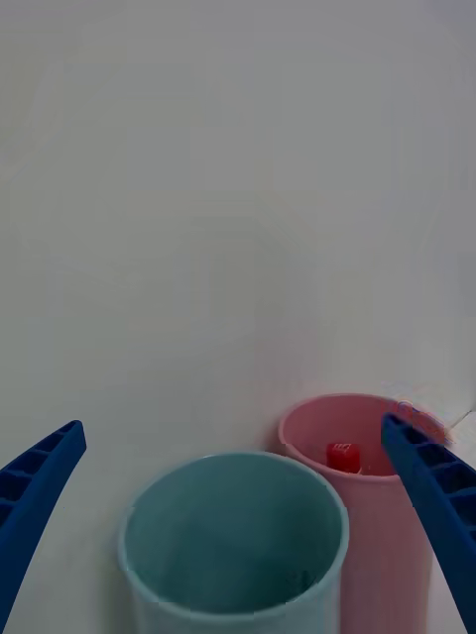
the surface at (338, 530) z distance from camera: 0.280 meters.
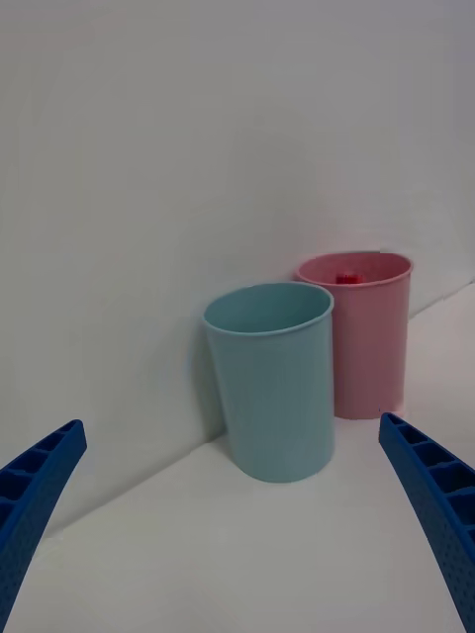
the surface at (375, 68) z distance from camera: 0.613 meters.
